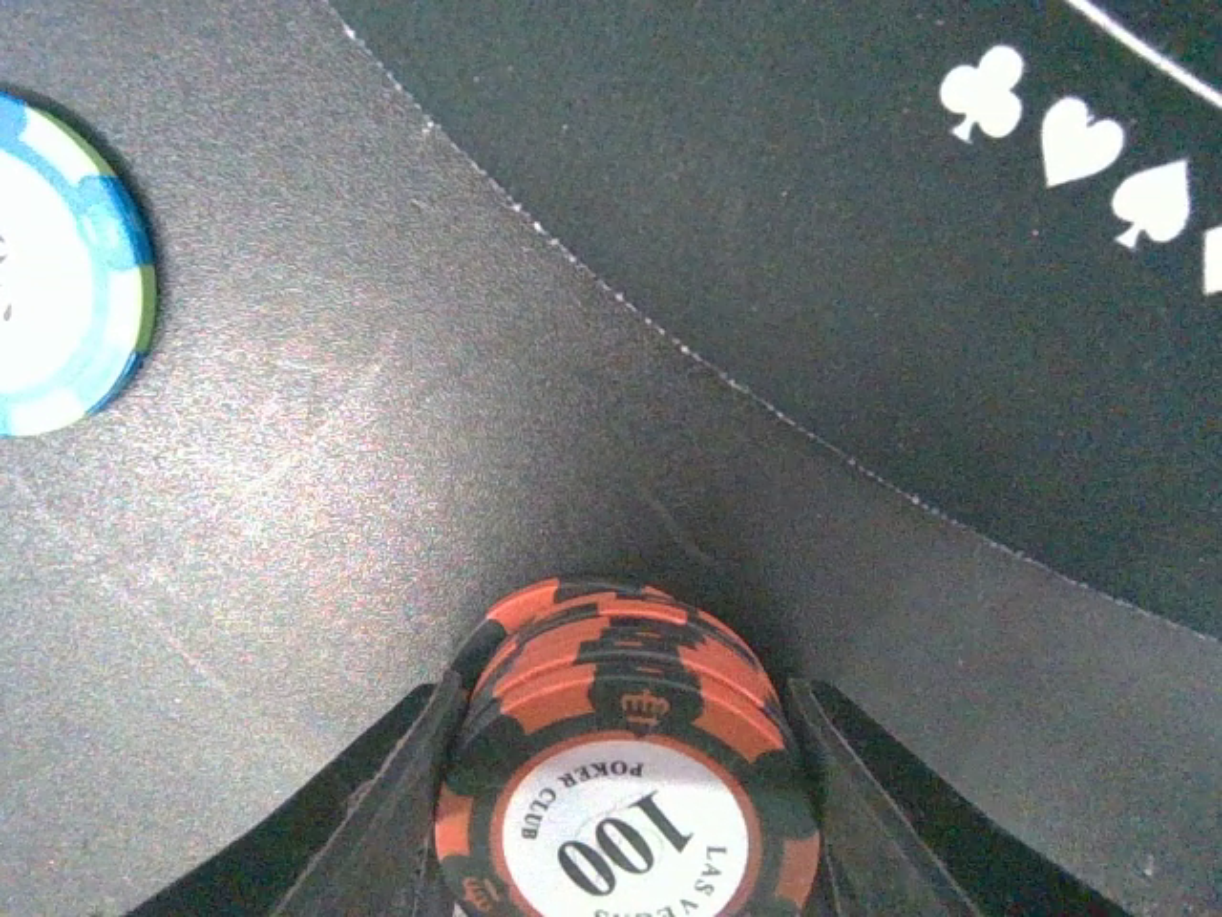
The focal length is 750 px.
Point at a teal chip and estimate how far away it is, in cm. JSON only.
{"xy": [58, 268], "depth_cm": 8.6}
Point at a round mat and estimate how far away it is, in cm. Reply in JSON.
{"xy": [860, 249], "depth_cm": 8.1}
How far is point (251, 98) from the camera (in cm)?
8.3
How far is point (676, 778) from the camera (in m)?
0.074
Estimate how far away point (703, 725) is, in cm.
7.3
